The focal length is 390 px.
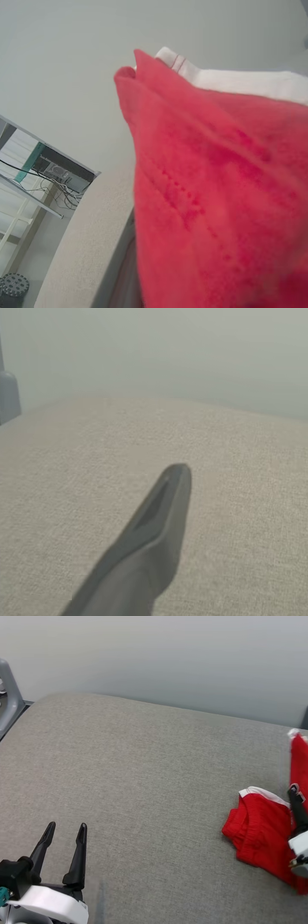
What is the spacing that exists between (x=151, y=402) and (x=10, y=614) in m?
0.32

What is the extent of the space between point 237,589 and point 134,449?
0.19 m

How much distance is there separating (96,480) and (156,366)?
0.45 metres

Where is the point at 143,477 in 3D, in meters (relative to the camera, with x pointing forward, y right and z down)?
(0.353, -0.008, 0.013)

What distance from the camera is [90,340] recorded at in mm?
765

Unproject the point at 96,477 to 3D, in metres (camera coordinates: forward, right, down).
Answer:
(0.355, -0.046, 0.012)

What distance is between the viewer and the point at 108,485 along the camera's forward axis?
1.134 feet

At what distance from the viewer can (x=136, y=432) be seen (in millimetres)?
431

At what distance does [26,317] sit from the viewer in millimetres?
773

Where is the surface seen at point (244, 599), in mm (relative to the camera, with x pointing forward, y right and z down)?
(237, 54, 85)

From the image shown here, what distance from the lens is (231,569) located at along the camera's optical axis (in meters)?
0.26

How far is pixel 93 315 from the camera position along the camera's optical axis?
0.74m

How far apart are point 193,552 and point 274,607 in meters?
0.07

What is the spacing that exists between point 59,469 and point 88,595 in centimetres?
30.7

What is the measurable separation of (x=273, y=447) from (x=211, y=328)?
0.37 m

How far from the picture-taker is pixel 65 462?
0.38m

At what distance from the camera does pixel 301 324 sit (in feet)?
2.08

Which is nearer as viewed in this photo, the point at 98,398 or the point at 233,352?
the point at 98,398

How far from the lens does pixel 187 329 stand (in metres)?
0.70
